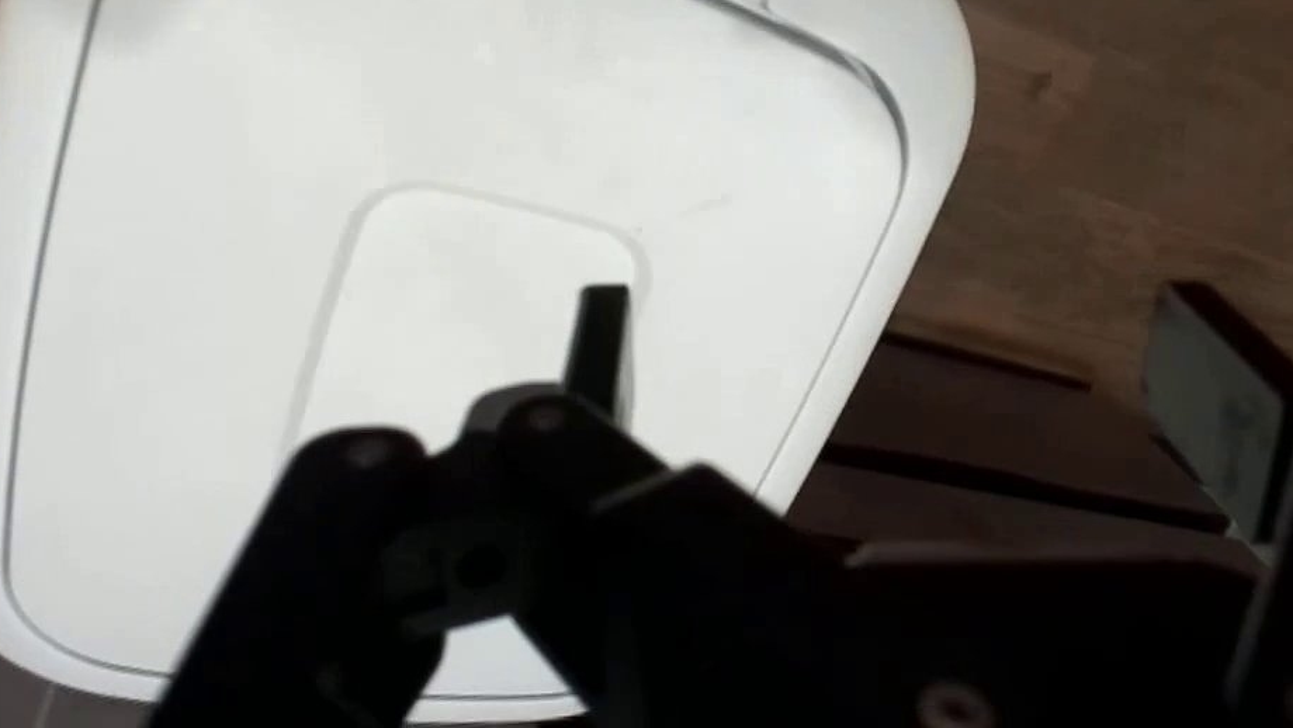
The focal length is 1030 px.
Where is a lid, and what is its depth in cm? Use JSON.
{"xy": [420, 125], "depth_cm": 32.3}
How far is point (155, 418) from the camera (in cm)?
35.4
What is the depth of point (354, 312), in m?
0.350
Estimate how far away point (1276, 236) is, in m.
1.313
